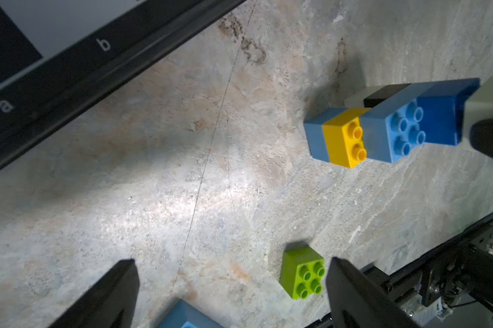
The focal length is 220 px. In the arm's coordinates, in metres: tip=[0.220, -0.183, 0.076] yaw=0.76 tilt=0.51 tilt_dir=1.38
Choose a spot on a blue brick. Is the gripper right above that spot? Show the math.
Blue brick: at (441, 102)
Where the gripper would land: (191, 203)
Error right in the picture ~ 0.152 m
Error up in the picture ~ 0.065 m
Picture right, in the arm's axes = (cos(yaw), sin(yaw)) = (cos(0.76), sin(0.76)) = (0.725, 0.689)
Picture up, in the arm's axes = (-sin(yaw), cos(yaw)) = (-0.689, 0.725)
Move = error right * picture right + error up * picture up = 0.152 * (0.725, 0.689) + 0.065 * (-0.689, 0.725) = (0.065, 0.152) m
Target = tip + move = (0.220, -0.183) + (0.065, 0.152) = (0.285, -0.031) m
Length of the move = sqrt(0.065**2 + 0.152**2) = 0.165 m
Lined up (within 0.02 m)? 0.165 >= 0.02, so no
